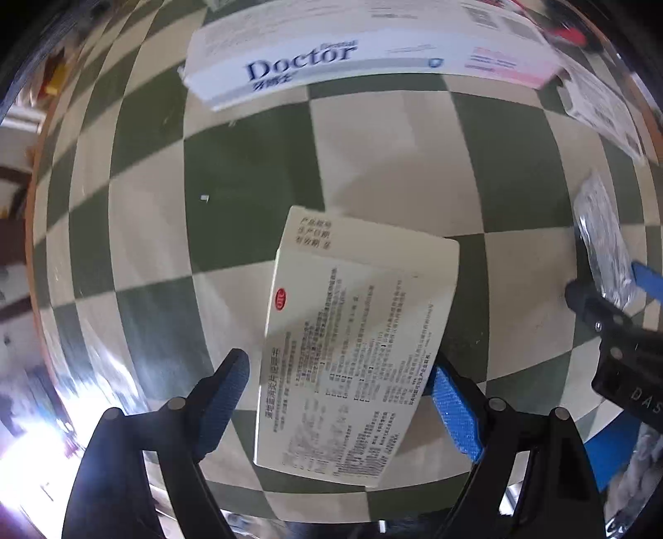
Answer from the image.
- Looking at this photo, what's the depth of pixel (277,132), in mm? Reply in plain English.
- Relative to the camera, pixel (277,132) sits at a depth of 136 mm.
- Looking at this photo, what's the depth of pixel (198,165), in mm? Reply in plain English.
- Relative to the camera, pixel (198,165) sits at a depth of 142 mm.
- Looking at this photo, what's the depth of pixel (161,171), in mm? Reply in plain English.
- Relative to the camera, pixel (161,171) sits at a depth of 144 mm.
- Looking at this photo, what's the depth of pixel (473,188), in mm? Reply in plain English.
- Relative to the camera, pixel (473,188) sits at a depth of 132 mm.
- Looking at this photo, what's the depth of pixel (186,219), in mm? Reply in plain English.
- Relative to the camera, pixel (186,219) sits at a depth of 146 mm.
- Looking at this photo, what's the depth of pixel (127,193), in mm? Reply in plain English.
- Relative to the camera, pixel (127,193) sits at a depth of 148 mm.
